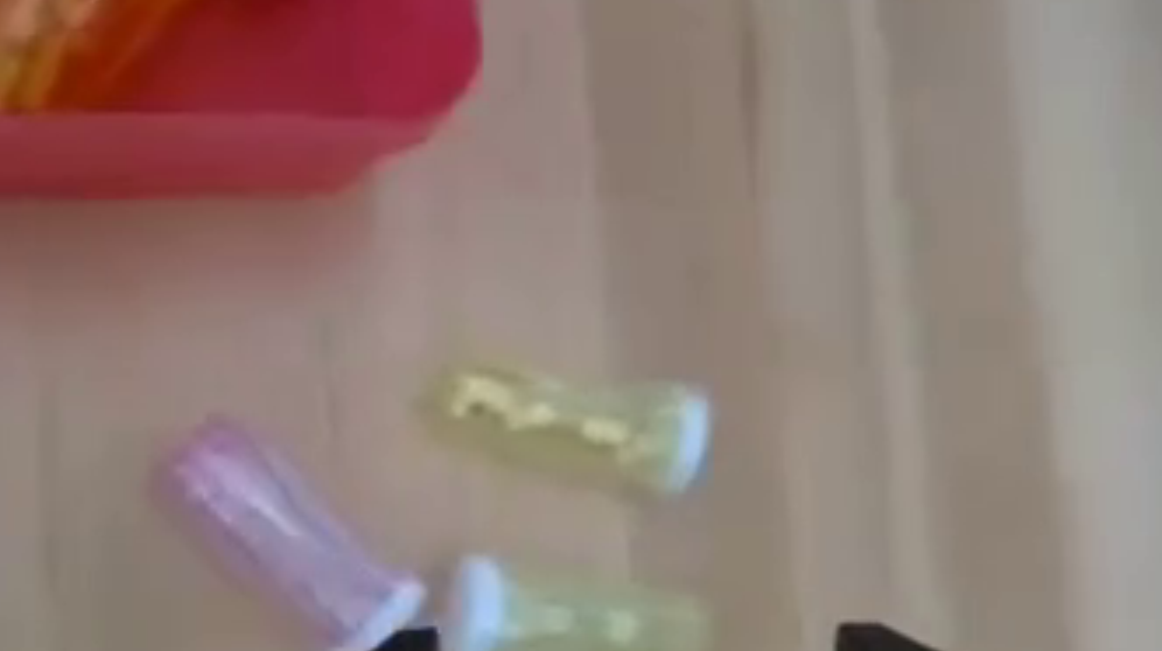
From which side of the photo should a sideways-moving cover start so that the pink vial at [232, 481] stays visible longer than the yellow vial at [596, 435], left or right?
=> Right.
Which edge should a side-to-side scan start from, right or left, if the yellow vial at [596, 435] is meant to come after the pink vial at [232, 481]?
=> Left.
